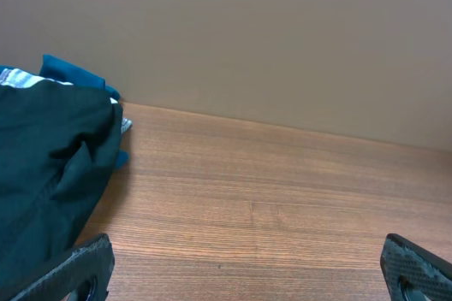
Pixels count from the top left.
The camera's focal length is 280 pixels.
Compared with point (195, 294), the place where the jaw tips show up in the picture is higher.
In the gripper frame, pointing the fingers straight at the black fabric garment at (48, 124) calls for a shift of 9.6 inches to the left and 1.8 inches down.
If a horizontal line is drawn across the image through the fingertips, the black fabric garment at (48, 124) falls above it.
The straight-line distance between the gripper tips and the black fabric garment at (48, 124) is 13.6 inches.
